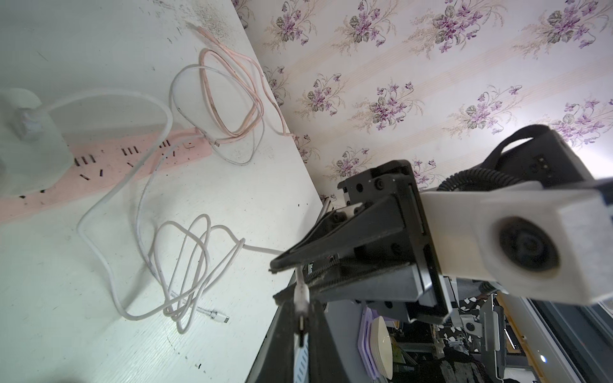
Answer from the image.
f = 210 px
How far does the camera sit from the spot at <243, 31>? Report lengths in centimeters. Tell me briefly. It's 59.5 centimeters away.
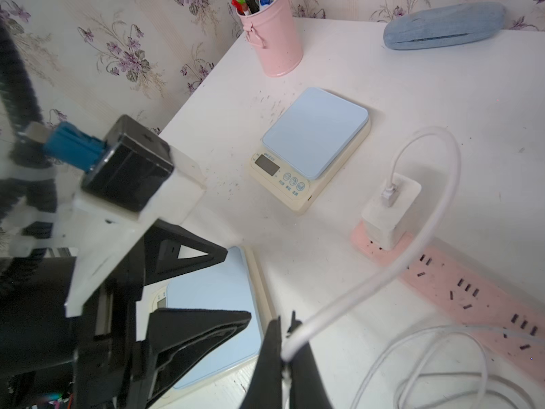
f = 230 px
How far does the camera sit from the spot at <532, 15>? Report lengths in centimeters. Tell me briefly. It's 31.4 centimeters away.
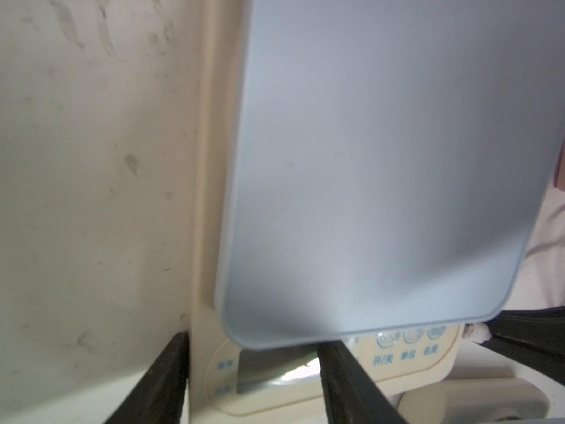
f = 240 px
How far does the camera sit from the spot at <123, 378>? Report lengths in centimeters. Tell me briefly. It's 8.4 centimeters away.
